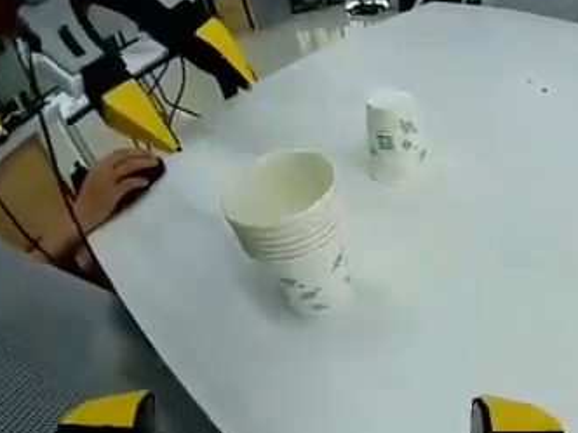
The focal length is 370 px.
[request] Someone directly behind the camera, looking where it looks, wants to face the single cup at (394, 134). Should they turn left or right?
[reply] Right
[request] Which side of the frame should the arm head for if it wants to touch the single cup at (394, 134): left or right?
[reply] Right
